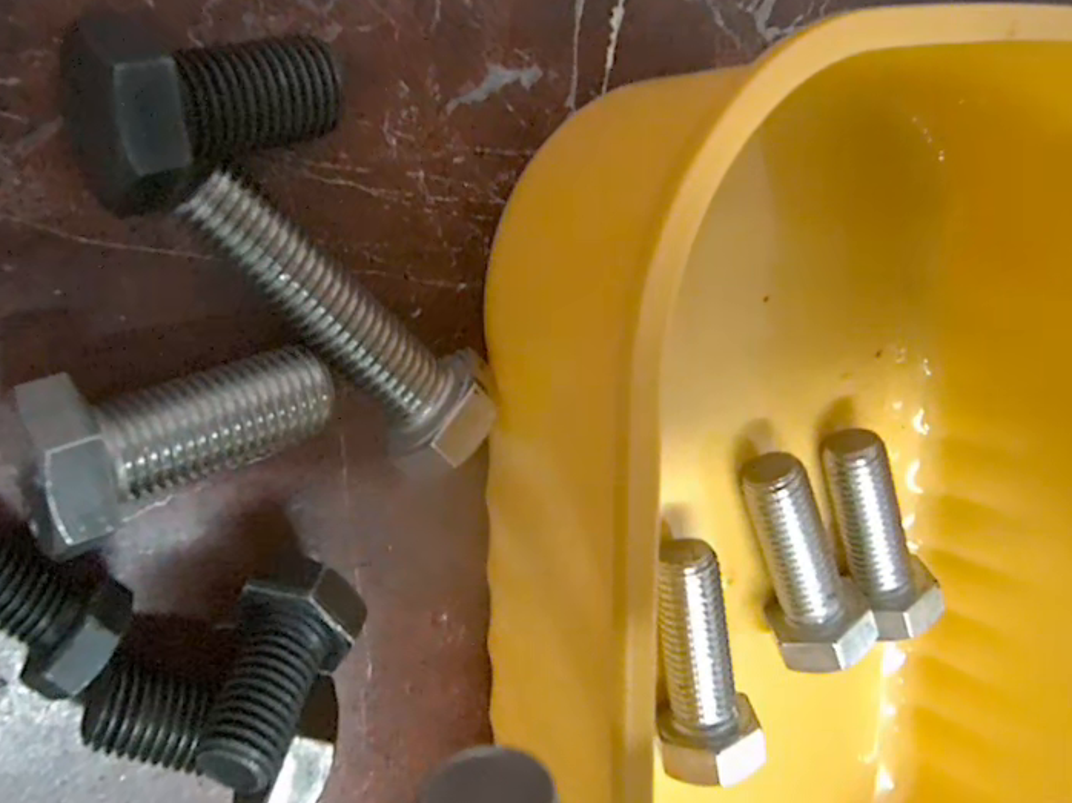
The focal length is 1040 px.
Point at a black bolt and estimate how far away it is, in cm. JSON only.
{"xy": [169, 111], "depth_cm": 14.5}
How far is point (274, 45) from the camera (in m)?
0.162
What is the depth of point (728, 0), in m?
0.224
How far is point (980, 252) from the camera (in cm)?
26.2
